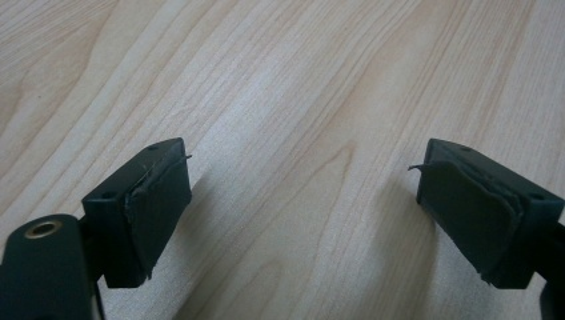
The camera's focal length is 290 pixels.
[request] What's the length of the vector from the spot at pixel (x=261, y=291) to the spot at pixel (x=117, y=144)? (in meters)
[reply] 0.076
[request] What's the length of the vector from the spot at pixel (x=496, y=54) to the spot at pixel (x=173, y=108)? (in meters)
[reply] 0.145
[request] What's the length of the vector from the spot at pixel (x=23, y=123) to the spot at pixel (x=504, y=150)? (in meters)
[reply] 0.189
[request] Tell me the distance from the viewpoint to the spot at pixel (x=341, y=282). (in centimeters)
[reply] 9.1
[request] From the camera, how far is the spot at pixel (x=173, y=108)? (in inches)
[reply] 4.6
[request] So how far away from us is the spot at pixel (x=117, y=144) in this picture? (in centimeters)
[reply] 11.0
